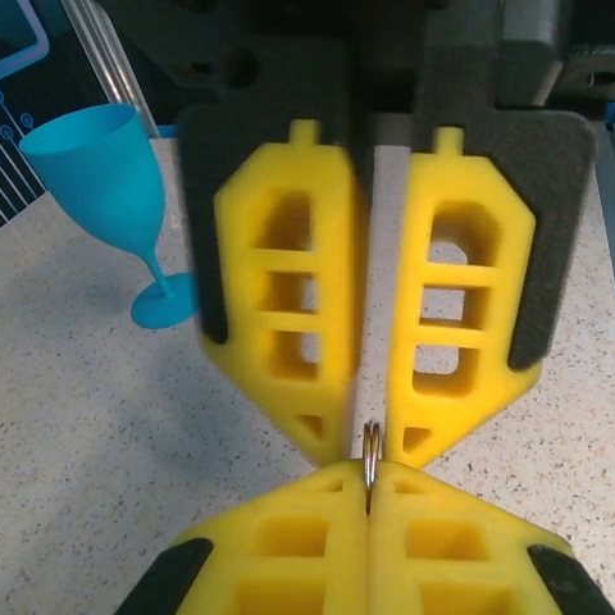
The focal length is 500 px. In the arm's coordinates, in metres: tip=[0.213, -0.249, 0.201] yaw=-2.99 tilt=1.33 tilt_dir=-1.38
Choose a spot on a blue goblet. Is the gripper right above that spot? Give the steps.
Blue goblet: pixel (90, 154)
Spot straight below the gripper: (369, 490)
Error right in the picture ≈ -0.190 m
Error up in the picture ≈ 0.257 m
Picture right, in the arm's axes = (cos(yaw), sin(yaw)) = (cos(-2.99), sin(-2.99)) = (-0.989, -0.151)
Picture up, in the arm's axes = (-sin(yaw), cos(yaw)) = (0.151, -0.989)
Move = error right × picture right + error up × picture up = -0.190 × (-0.989, -0.151) + 0.257 × (0.151, -0.989) = (0.227, -0.225) m
New position = tip + move = (0.213, -0.249) + (0.227, -0.225) = (0.440, -0.474) m
Distance to move = √(0.227² + (-0.225)²) = 0.320 m
Lined up (within 0.02 m)? 0.320 ≥ 0.02, so no
